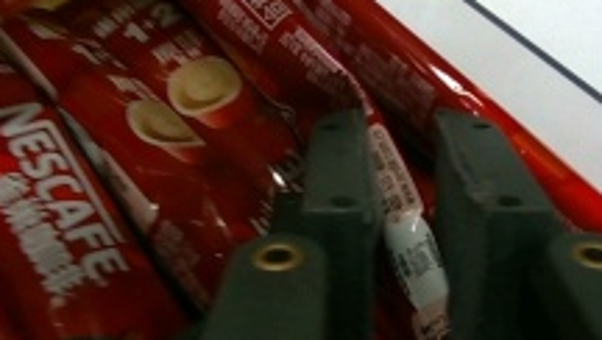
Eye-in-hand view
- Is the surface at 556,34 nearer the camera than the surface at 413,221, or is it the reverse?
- The surface at 413,221.
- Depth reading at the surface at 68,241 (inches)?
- 3.7 inches.
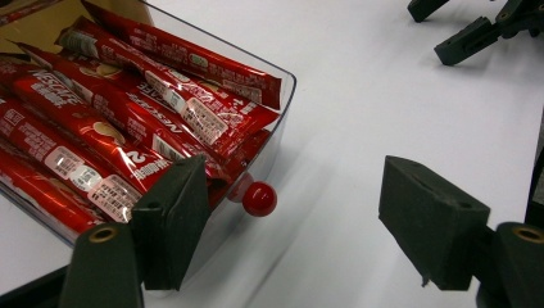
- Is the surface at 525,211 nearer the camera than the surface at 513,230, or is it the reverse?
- The surface at 513,230.
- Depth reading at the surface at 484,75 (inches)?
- 9.6 inches.
